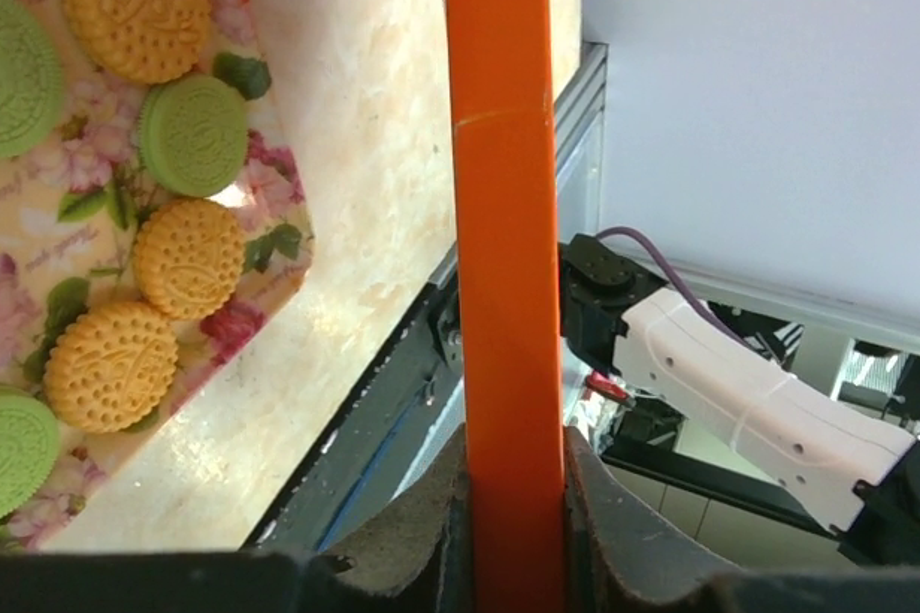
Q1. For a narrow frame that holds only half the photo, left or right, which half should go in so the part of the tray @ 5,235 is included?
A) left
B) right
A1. A

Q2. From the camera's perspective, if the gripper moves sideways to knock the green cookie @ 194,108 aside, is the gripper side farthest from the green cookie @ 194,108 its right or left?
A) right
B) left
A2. A

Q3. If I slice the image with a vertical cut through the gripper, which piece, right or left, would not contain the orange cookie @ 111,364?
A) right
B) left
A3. A

